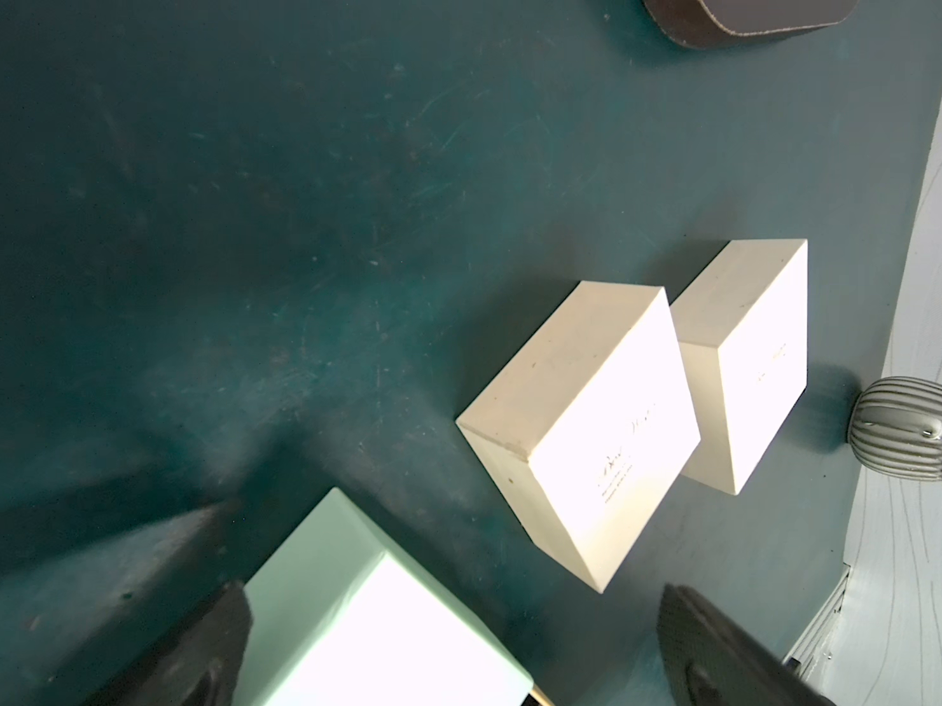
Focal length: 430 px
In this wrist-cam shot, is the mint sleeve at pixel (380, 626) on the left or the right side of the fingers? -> Left.
